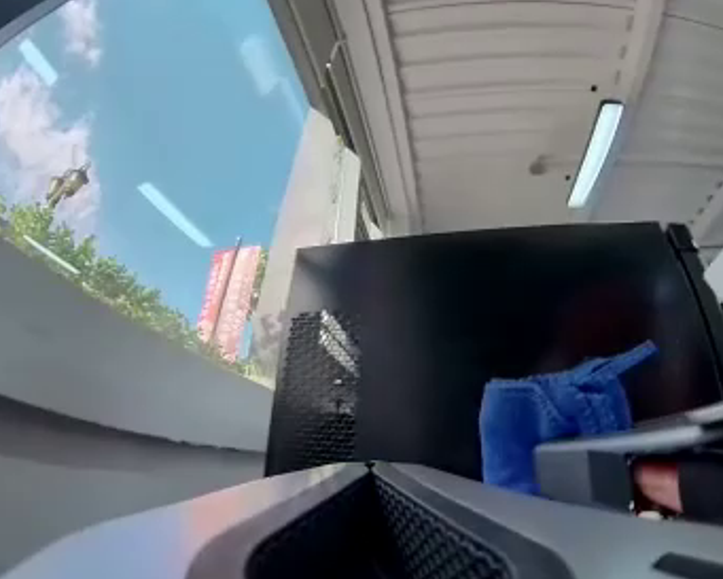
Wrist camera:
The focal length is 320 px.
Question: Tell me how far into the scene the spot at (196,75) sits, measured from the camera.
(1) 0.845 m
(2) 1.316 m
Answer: 1

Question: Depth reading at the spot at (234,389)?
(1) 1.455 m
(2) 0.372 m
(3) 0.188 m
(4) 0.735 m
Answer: 2

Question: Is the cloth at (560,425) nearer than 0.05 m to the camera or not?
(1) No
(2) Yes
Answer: 1

